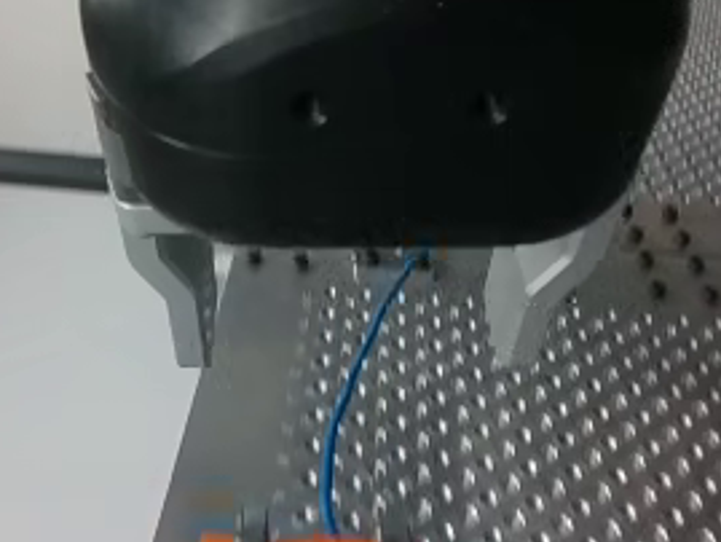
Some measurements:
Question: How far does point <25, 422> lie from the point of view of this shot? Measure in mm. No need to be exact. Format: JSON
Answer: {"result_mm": 1276}

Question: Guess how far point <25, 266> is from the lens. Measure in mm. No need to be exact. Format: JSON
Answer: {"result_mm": 1607}

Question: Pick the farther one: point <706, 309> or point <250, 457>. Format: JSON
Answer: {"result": "point <706, 309>"}

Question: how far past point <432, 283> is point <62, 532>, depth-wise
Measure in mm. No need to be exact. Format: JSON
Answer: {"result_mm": 624}

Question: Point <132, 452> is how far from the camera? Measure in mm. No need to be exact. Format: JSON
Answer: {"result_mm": 1246}

